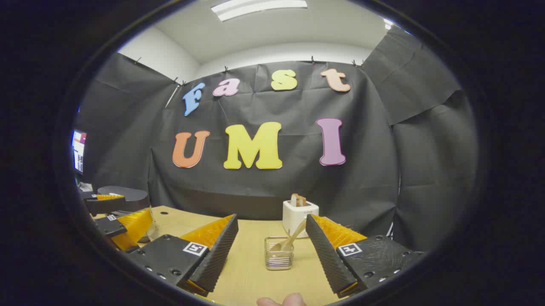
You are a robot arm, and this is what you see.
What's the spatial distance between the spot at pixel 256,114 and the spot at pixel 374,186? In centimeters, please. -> Approximately 87.6 centimeters
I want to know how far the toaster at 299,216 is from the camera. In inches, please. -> Approximately 19.2 inches
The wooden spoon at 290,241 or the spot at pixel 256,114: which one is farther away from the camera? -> The spot at pixel 256,114
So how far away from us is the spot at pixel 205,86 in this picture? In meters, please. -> Approximately 0.978 meters
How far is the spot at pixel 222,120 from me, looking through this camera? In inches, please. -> Approximately 34.1 inches
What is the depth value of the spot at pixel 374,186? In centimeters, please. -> Approximately 64.2 centimeters
